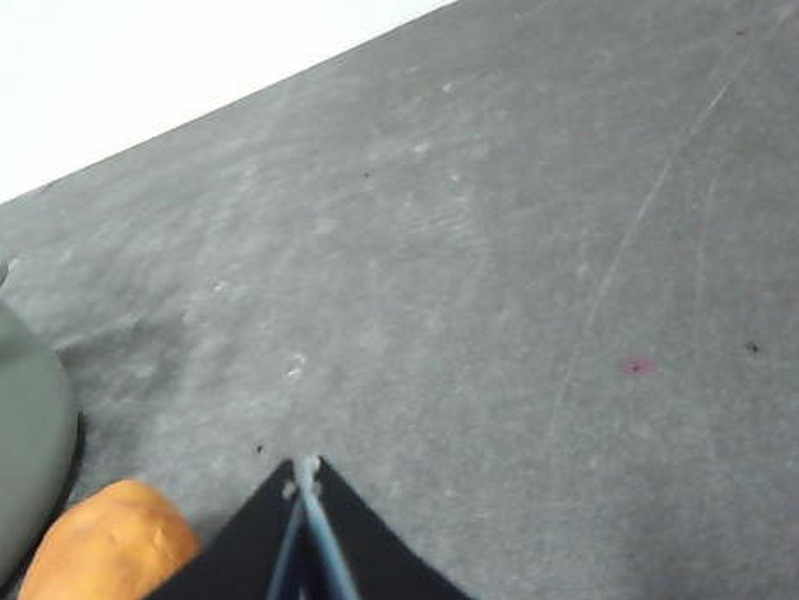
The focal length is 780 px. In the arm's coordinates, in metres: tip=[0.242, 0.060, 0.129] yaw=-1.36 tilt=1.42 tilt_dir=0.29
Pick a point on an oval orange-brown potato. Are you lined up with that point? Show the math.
Oval orange-brown potato: pixel (120, 542)
Going straight down, the gripper lands: below the picture
Error right in the picture ≈ -0.098 m
Error up in the picture ≈ 0.083 m
Picture right, in the arm's axes = (cos(yaw), sin(yaw)) = (cos(-1.36), sin(-1.36)) = (0.209, -0.978)
Picture up, in the arm's axes = (-sin(yaw), cos(yaw)) = (0.978, 0.209)
Move = error right · picture right + error up · picture up = -0.098 · (0.209, -0.978) + 0.083 · (0.978, 0.209) = (0.061, 0.113) m
Target = tip + move = (0.242, 0.060) + (0.061, 0.113) = (0.303, 0.173) m
Distance to move = √(0.061² + 0.113²) = 0.128 m
Lined up (within 0.02 m)? 0.128 ≥ 0.02, so no
